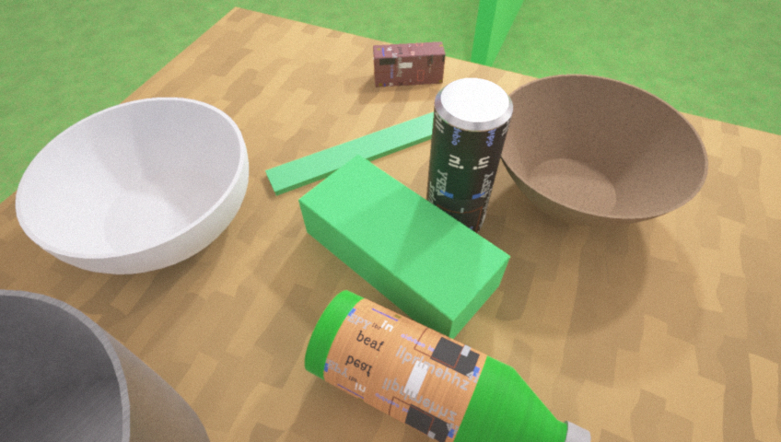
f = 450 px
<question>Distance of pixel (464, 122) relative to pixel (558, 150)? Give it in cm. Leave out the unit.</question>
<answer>19</answer>
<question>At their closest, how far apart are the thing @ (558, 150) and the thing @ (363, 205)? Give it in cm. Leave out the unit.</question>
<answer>5</answer>
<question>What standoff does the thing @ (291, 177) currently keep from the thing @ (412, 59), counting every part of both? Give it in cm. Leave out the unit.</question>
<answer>4</answer>
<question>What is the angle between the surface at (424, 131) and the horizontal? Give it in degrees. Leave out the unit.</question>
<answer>1</answer>
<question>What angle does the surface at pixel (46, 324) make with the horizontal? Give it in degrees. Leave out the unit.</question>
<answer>90</answer>
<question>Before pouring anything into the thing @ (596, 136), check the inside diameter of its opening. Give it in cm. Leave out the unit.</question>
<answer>16</answer>
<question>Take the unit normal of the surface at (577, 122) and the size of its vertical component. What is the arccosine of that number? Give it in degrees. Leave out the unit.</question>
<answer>55</answer>
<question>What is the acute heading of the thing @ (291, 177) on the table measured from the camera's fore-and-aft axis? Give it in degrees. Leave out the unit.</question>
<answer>64</answer>
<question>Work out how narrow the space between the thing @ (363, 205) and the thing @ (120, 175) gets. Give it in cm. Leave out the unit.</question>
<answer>5</answer>
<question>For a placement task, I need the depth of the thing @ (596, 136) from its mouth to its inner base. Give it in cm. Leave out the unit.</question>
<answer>7</answer>
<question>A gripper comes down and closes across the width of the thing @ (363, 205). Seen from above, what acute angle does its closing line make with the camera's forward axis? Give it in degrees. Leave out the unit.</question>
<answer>42</answer>
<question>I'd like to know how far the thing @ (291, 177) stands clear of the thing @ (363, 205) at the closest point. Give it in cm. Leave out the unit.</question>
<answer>3</answer>
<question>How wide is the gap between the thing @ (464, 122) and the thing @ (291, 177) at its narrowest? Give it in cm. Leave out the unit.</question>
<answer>7</answer>
